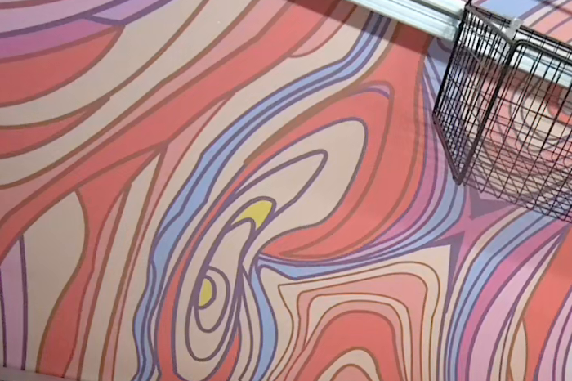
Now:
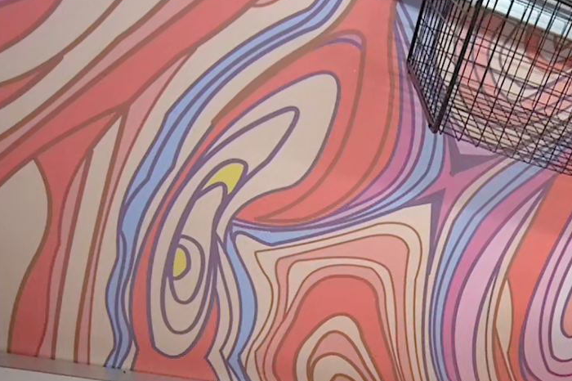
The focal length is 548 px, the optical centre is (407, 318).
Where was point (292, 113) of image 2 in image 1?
[321, 155]
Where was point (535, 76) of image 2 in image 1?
[555, 129]
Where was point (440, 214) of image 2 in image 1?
[458, 255]
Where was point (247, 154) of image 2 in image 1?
[276, 193]
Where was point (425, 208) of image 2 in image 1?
[444, 249]
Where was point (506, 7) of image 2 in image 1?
[528, 66]
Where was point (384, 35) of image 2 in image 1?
[411, 87]
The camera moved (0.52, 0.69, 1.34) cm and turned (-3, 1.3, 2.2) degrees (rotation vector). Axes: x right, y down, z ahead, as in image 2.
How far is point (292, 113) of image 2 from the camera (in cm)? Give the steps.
In image 1: (321, 155)
Lens distortion: small, but non-square pixels can throw off triangulation
Estimated depth ≈ 51.4 cm
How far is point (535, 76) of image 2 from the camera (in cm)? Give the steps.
In image 1: (555, 129)
Lens distortion: small, but non-square pixels can throw off triangulation
Estimated depth ≈ 52.6 cm
